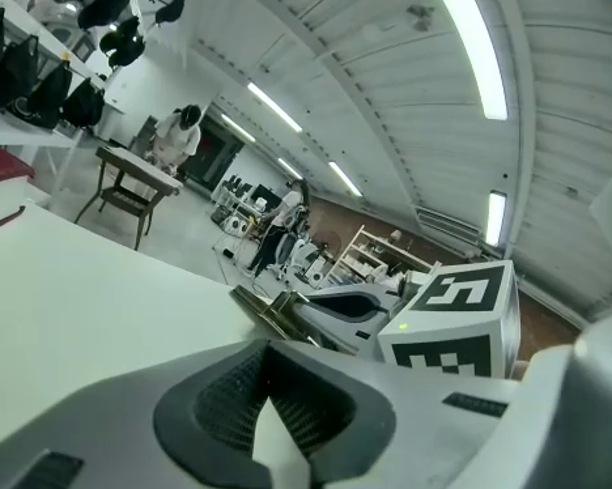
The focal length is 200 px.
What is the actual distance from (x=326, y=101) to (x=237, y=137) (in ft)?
7.893

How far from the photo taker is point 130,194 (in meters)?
1.294

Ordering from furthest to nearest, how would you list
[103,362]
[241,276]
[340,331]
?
[241,276]
[340,331]
[103,362]

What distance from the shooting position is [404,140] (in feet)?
8.706

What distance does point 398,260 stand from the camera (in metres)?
4.183

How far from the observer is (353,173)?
4512mm

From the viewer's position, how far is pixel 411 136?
8.203ft

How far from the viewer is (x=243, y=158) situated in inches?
168.81

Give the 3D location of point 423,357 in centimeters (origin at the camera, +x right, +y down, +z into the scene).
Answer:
(6.6, 6.0, 9.5)

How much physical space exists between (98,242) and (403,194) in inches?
182.99

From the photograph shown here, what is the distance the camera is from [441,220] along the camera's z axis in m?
3.684

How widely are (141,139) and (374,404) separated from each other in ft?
16.612

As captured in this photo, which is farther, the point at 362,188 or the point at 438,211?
the point at 362,188

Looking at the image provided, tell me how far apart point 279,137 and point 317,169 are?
121.3 centimetres

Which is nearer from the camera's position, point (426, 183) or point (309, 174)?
point (426, 183)

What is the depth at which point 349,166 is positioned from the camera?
445.1 centimetres

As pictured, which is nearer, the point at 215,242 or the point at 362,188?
the point at 215,242

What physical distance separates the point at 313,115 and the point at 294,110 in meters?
0.439

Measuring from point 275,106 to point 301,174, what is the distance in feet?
7.243

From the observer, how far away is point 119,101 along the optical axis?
7.826 feet

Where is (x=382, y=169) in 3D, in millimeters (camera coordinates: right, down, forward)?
(1536, -1461, 3758)

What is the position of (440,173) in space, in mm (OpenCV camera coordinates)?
(2096, -1073, 2781)

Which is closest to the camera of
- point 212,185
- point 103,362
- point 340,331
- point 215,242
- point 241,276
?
point 103,362
